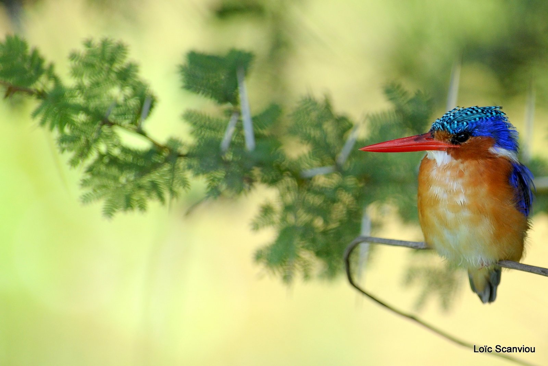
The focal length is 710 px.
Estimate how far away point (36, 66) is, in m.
0.400
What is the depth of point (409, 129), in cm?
47.1
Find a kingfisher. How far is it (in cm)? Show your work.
Pixel: (472, 191)
Edge pixels: (453, 109), (495, 298)
Apparent size = sqrt((495 - 453)^2 + (298 - 109)^2) = 194 px
Physical size: about 9.0 cm
Distance from the camera = focal length * physical size / apparent size = 710 * 9.0 / 194 = 32.9 cm
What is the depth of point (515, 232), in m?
0.335
